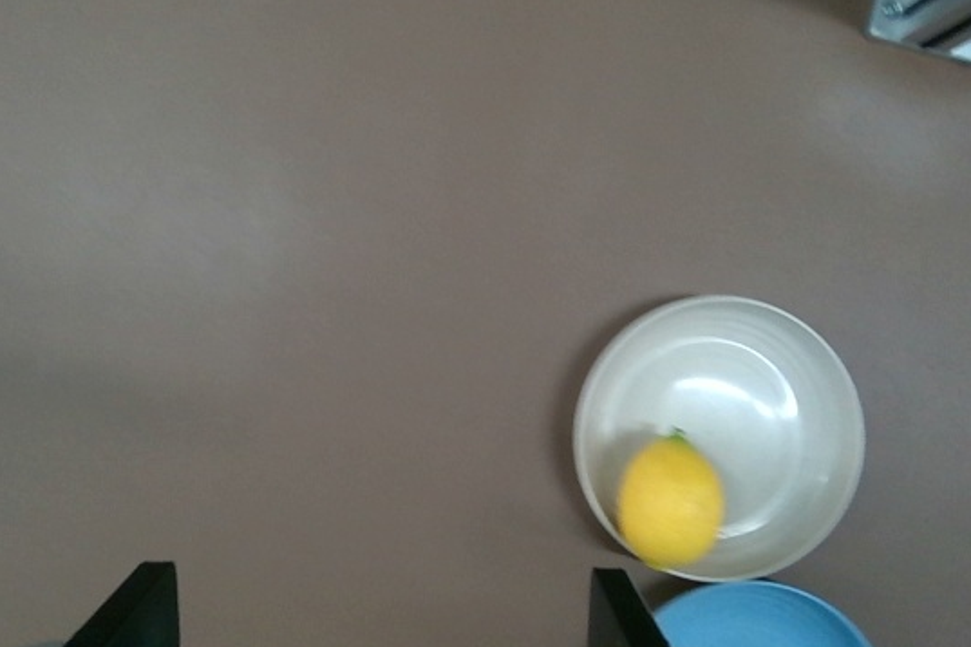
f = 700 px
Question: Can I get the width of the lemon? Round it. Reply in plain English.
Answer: Edge to edge, the lemon spans 0.07 meters.

